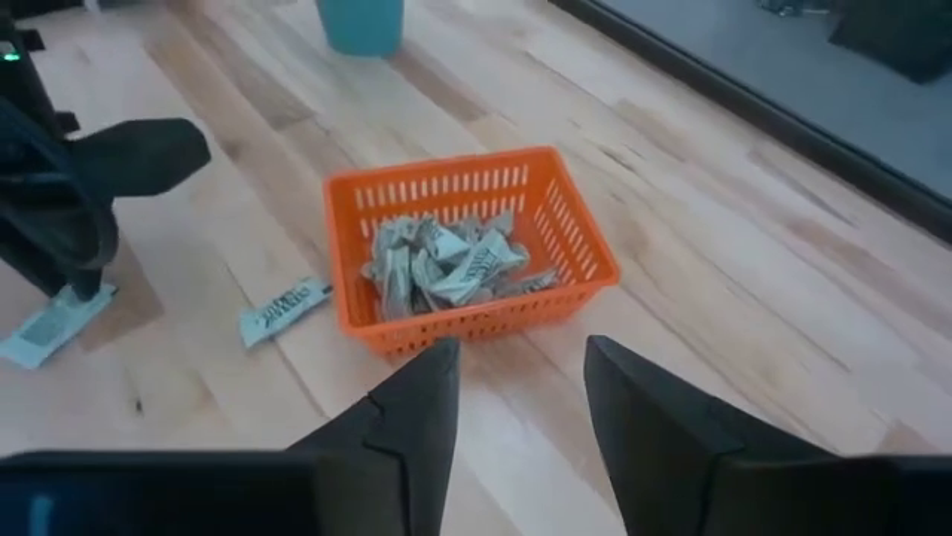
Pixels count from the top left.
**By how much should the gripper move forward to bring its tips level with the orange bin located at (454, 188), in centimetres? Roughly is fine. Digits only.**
23

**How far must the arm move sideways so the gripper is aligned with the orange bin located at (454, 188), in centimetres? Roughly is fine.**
left by 3

